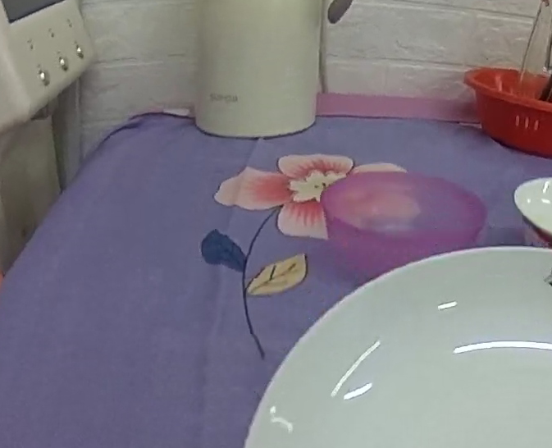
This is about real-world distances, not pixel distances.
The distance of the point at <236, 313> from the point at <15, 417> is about 13.4 cm.
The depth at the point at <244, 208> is 46.1 cm.
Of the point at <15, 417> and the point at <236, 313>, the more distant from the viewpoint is the point at <236, 313>.
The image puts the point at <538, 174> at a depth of 54.4 cm.
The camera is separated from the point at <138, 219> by 45.1 cm.
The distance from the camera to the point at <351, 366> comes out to 15.9 cm.
